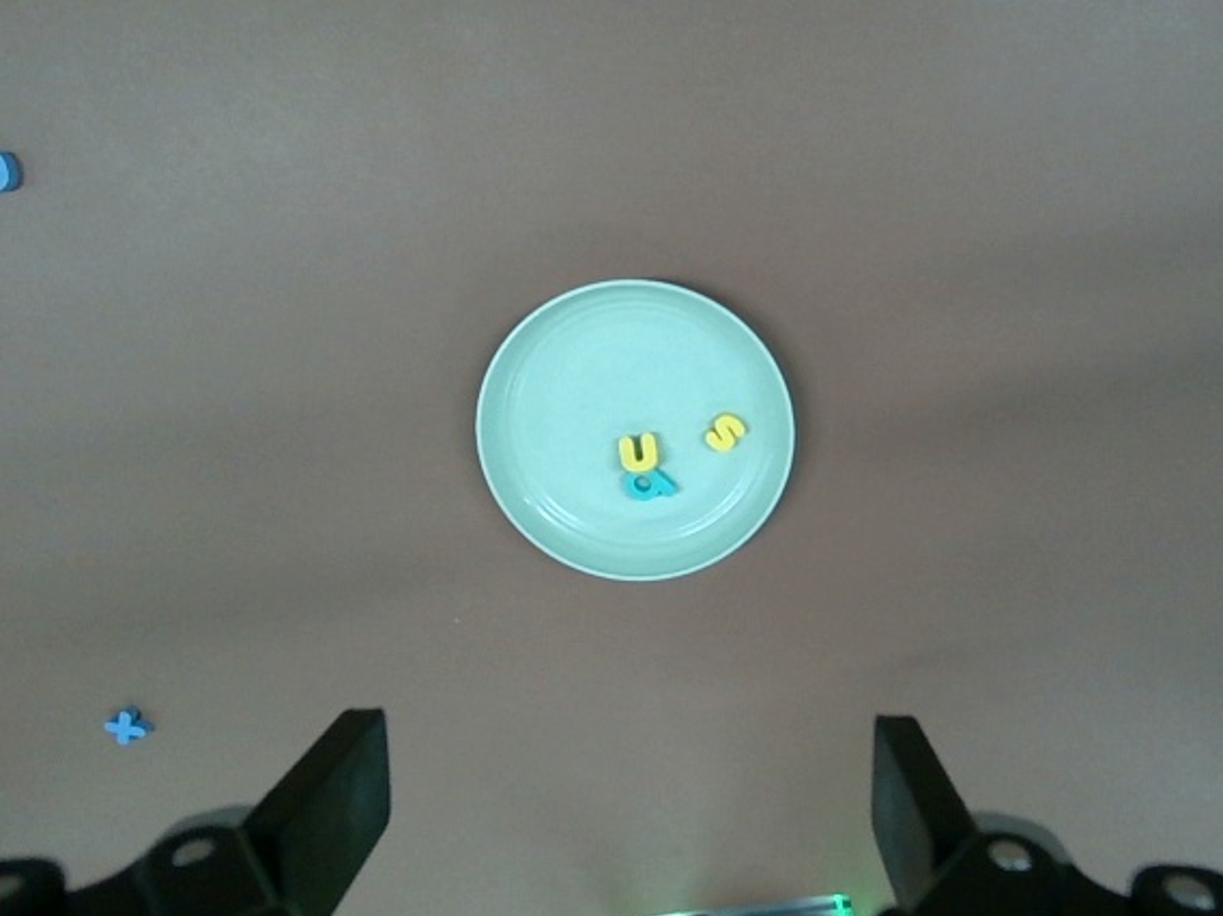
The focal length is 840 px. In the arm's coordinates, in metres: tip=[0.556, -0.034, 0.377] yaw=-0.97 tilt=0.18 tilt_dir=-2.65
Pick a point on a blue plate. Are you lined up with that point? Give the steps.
Blue plate: pixel (613, 362)
Going straight down, the gripper lands at: (681, 352)
Offset right in the picture ~ -0.043 m
Offset up in the picture ~ -0.006 m
Picture right, in the arm's axes = (cos(yaw), sin(yaw)) = (cos(-0.97), sin(-0.97)) = (0.565, -0.825)
Picture up, in the arm's axes = (-sin(yaw), cos(yaw)) = (0.825, 0.565)
Move = offset right * picture right + offset up * picture up = -0.043 * (0.565, -0.825) + (-0.006) * (0.825, 0.565) = (-0.029, 0.032) m
New position = tip + move = (0.556, -0.034) + (-0.029, 0.032) = (0.527, -0.002) m
Length of the move = sqrt((-0.029)**2 + 0.032**2) = 0.043 m
Lined up (within 0.02 m)? 0.043 >= 0.02, so no
